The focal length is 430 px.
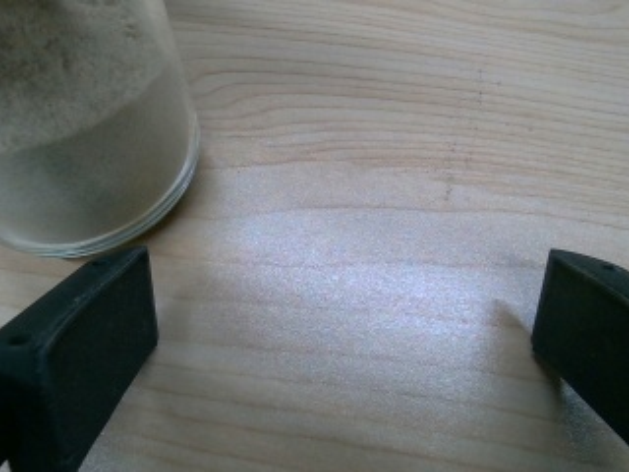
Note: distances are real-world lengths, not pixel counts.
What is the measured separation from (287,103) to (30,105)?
4.3 centimetres

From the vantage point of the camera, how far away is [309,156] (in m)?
0.067

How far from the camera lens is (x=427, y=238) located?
0.060 meters

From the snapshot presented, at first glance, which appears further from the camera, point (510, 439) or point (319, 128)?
point (319, 128)

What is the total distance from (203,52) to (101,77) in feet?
0.142

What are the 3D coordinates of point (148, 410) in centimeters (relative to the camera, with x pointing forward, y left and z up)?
(4.9, 1.9, -2.0)

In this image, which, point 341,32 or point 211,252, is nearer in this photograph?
point 211,252

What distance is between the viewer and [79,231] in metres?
0.050

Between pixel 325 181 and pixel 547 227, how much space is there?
0.033 metres

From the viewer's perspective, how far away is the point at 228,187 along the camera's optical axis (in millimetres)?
64

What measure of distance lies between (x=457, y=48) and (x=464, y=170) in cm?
2.8

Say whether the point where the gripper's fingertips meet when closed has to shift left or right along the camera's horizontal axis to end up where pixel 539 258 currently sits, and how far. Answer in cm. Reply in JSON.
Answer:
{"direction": "right", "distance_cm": 2.4}

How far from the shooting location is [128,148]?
0.149ft

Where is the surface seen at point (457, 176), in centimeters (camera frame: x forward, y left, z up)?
(6.5, -2.2, 0.9)

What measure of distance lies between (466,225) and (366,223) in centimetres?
1.4

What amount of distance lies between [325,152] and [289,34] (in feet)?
0.096

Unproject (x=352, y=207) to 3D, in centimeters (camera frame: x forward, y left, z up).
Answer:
(6.2, -0.6, 0.4)

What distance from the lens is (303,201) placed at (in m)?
0.063

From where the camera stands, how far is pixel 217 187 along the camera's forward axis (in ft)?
0.208

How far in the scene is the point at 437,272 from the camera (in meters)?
0.058

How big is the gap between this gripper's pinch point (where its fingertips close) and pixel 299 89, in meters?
0.051

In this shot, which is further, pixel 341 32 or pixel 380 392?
pixel 341 32

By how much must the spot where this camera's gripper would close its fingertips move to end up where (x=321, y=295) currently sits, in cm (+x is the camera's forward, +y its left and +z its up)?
(-5.7, 0.6, -0.1)

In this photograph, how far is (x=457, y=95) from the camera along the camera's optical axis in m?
0.074
